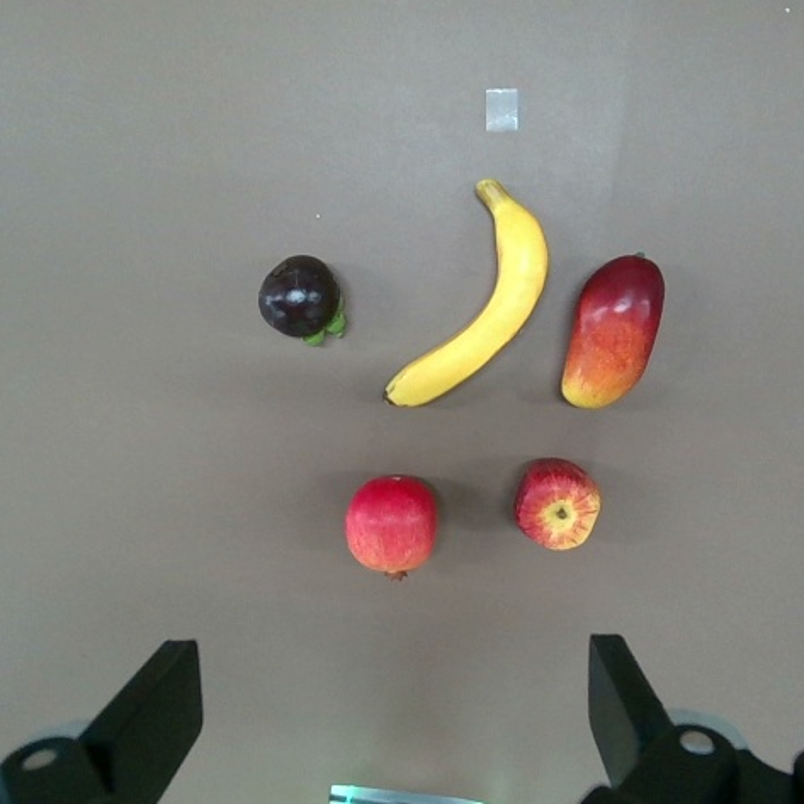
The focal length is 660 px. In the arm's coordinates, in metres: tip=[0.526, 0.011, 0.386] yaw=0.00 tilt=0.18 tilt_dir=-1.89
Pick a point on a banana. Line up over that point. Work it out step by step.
Banana: pixel (437, 371)
Going straight down, the gripper lands at: (452, 366)
Error right in the picture ~ -0.012 m
Error up in the picture ~ -0.005 m
Picture right, in the arm's axes = (cos(yaw), sin(yaw)) = (cos(0.00), sin(0.00)) = (1.000, 0.000)
Picture up, in the arm's axes = (-sin(yaw), cos(yaw)) = (0.000, 1.000)
Move = error right * picture right + error up * picture up = -0.012 * (1.000, 0.000) + (-0.005) * (0.000, 1.000) = (-0.012, -0.005) m
Target = tip + move = (0.526, 0.011) + (-0.012, -0.005) = (0.514, 0.006) m
Length of the move = sqrt((-0.012)**2 + (-0.005)**2) = 0.013 m
Lined up before moving (within 0.02 m)? 0.013 < 0.02, so yes
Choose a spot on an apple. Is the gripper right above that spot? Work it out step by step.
Apple: pixel (558, 502)
Going straight down, the gripper lands at: (452, 366)
Error right in the picture ~ 0.081 m
Error up in the picture ~ -0.104 m
Picture right, in the arm's axes = (cos(yaw), sin(yaw)) = (cos(0.00), sin(0.00)) = (1.000, 0.000)
Picture up, in the arm's axes = (-sin(yaw), cos(yaw)) = (0.000, 1.000)
Move = error right * picture right + error up * picture up = 0.081 * (1.000, 0.000) + (-0.104) * (0.000, 1.000) = (0.081, -0.104) m
Target = tip + move = (0.526, 0.011) + (0.081, -0.104) = (0.607, -0.093) m
Length of the move = sqrt(0.081**2 + (-0.104)**2) = 0.132 m
Lined up (within 0.02 m)? 0.132 >= 0.02, so no
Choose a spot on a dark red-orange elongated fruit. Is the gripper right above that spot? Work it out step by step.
Dark red-orange elongated fruit: pixel (617, 310)
Going straight down, the gripper lands at: (452, 366)
Error right in the picture ~ 0.121 m
Error up in the picture ~ 0.043 m
Picture right, in the arm's axes = (cos(yaw), sin(yaw)) = (cos(0.00), sin(0.00)) = (1.000, 0.000)
Picture up, in the arm's axes = (-sin(yaw), cos(yaw)) = (0.000, 1.000)
Move = error right * picture right + error up * picture up = 0.121 * (1.000, 0.000) + 0.043 * (0.000, 1.000) = (0.121, 0.043) m
Target = tip + move = (0.526, 0.011) + (0.121, 0.043) = (0.647, 0.054) m
Length of the move = sqrt(0.121**2 + 0.043**2) = 0.128 m
Lined up (within 0.02 m)? 0.128 >= 0.02, so no
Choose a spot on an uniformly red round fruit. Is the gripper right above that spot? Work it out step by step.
Uniformly red round fruit: pixel (391, 519)
Going straight down, the gripper lands at: (452, 366)
Error right in the picture ~ -0.049 m
Error up in the picture ~ -0.117 m
Picture right, in the arm's axes = (cos(yaw), sin(yaw)) = (cos(0.00), sin(0.00)) = (1.000, 0.000)
Picture up, in the arm's axes = (-sin(yaw), cos(yaw)) = (0.000, 1.000)
Move = error right * picture right + error up * picture up = -0.049 * (1.000, 0.000) + (-0.117) * (0.000, 1.000) = (-0.049, -0.117) m
Target = tip + move = (0.526, 0.011) + (-0.049, -0.117) = (0.477, -0.106) m
Length of the move = sqrt((-0.049)**2 + (-0.117)**2) = 0.127 m
Lined up (within 0.02 m)? 0.127 >= 0.02, so no
